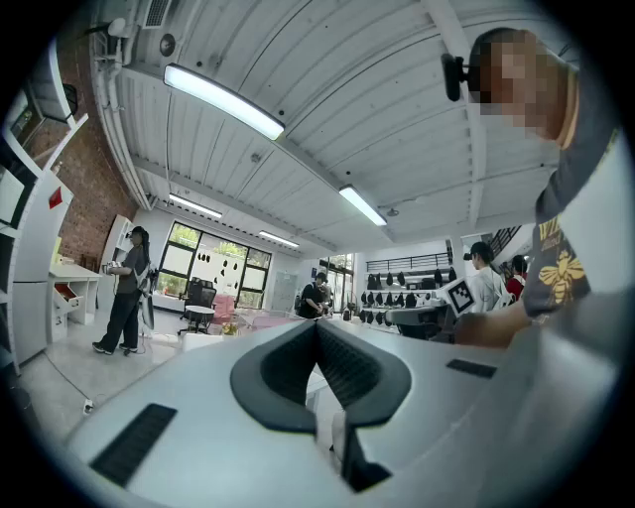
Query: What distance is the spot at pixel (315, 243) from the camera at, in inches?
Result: About 180.4 in
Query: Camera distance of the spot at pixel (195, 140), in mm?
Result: About 1482 mm
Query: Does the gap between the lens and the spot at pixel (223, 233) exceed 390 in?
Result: No
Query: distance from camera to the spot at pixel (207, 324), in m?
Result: About 2.700 m
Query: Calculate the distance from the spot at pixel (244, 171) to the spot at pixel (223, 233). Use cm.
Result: About 330.4 cm
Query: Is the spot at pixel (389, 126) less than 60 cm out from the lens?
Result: No
